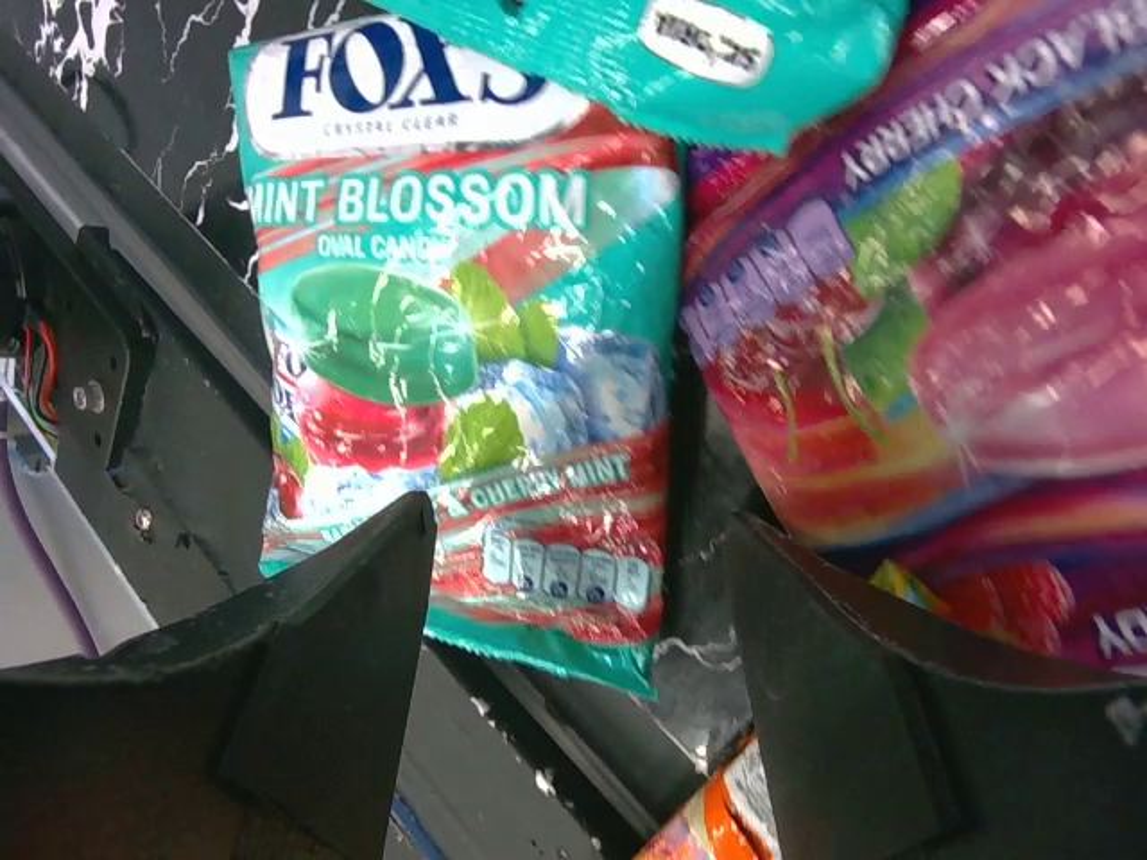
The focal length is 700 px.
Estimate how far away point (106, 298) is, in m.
0.277
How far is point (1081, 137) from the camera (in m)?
0.090
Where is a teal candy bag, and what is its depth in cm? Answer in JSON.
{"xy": [468, 228], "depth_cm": 14.4}
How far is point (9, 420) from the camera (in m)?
0.363
